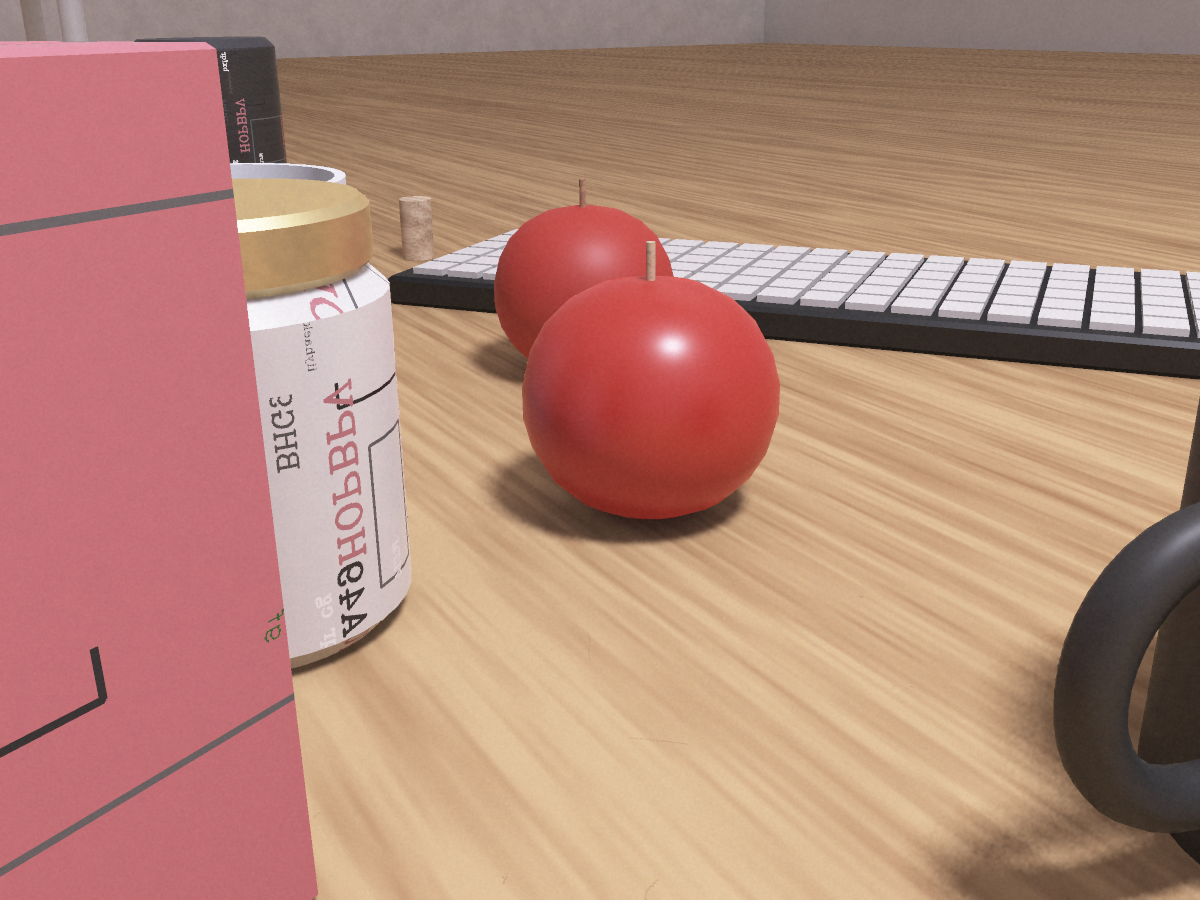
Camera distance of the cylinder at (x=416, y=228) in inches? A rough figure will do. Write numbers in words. Twenty-six inches.
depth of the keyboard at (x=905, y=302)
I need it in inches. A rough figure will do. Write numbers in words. Nineteen inches.
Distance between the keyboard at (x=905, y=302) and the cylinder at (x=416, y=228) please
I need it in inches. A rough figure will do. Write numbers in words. Twelve inches.
